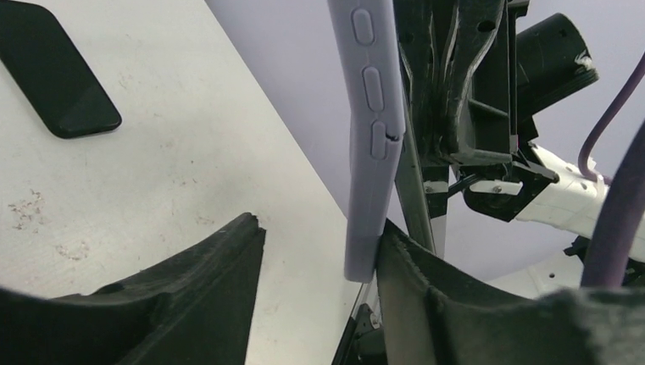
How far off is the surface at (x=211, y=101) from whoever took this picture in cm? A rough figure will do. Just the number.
59
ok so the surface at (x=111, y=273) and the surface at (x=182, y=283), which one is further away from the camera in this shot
surface at (x=111, y=273)
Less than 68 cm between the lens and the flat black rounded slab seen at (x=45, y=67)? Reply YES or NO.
YES
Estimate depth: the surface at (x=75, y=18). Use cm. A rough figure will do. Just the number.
44
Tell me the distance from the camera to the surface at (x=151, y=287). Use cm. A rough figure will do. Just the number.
7
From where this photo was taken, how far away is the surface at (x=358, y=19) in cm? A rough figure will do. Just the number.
8
